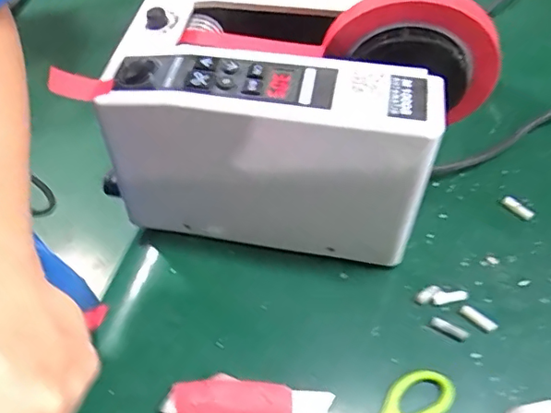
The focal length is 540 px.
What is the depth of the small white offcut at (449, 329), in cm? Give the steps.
Edge pixels: (430, 320), (466, 338)
True size ≈ 2.8 cm
Apparent size = sqrt((466 - 430)^2 + (338 - 320)^2) = 40 px
Distance = focal length * true size / apparent size = 540 * 2.8 / 40 = 37.8 cm
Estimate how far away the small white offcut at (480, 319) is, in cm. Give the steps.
Edge pixels: (461, 307), (494, 330)
True size ≈ 2.8 cm
Apparent size = sqrt((494 - 461)^2 + (330 - 307)^2) = 40 px
Distance = focal length * true size / apparent size = 540 * 2.8 / 40 = 37.8 cm
